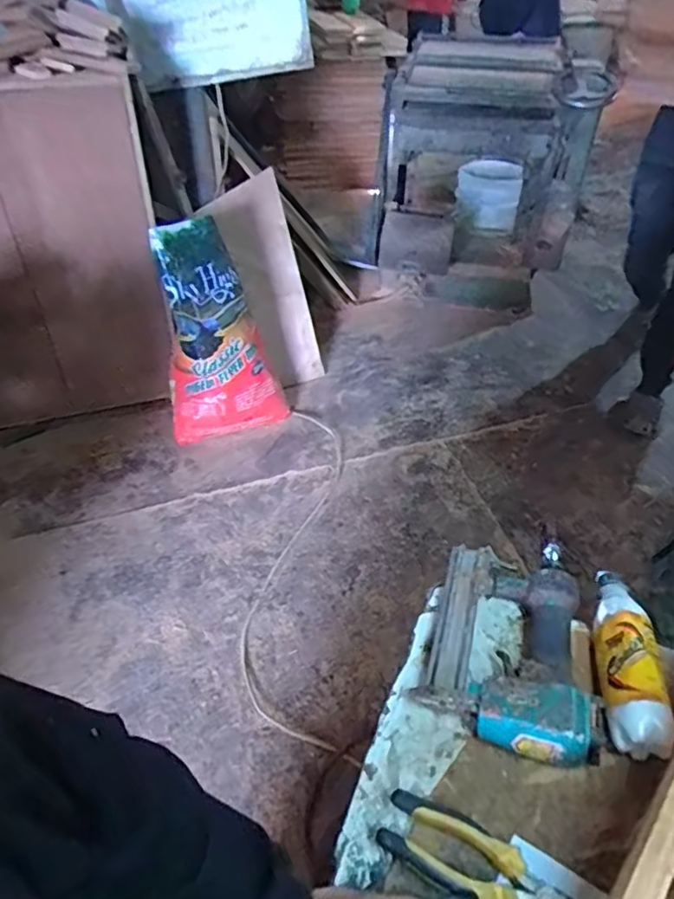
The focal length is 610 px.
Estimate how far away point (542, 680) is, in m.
0.600
